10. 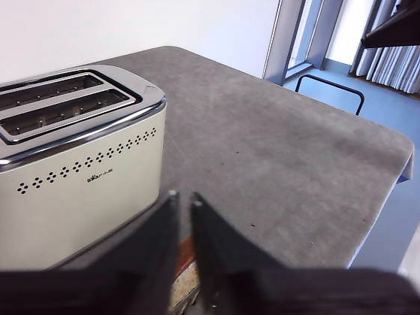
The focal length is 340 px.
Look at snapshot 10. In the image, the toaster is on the left.
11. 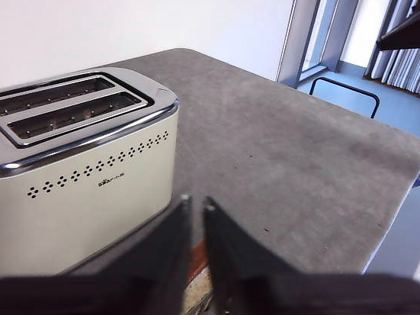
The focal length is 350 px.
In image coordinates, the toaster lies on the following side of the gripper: left.
